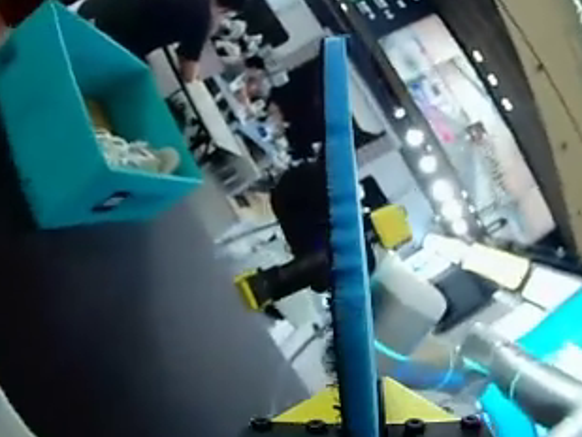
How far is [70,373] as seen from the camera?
36.9 cm

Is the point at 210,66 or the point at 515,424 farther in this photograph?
the point at 210,66

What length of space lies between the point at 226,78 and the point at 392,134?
3745 mm

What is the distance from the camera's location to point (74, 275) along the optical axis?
18.54 inches

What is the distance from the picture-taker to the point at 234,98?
317.3cm

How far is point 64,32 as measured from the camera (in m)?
0.52

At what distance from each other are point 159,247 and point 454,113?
6.38m

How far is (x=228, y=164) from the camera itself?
8.657 feet

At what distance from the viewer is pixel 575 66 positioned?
14.855 feet

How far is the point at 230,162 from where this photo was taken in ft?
8.62

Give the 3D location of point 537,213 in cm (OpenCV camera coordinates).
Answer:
(410.6, -9.9, 577.2)

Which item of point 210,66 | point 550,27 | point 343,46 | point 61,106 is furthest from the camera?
point 550,27

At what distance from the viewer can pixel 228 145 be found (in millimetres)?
2334

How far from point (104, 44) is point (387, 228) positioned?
2.094ft

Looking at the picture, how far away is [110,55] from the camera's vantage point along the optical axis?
2.171ft

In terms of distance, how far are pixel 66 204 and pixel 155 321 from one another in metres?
0.25

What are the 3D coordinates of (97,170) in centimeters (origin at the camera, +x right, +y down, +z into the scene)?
(-22.8, -5.5, 42.4)

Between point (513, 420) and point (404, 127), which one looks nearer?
point (513, 420)

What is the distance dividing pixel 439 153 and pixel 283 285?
6.44 metres

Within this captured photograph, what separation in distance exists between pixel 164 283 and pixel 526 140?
21.703 feet

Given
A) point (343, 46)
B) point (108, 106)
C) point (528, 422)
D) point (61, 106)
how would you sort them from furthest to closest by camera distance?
point (528, 422)
point (108, 106)
point (61, 106)
point (343, 46)

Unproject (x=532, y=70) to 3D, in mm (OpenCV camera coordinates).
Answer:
(3430, -2237, 4775)
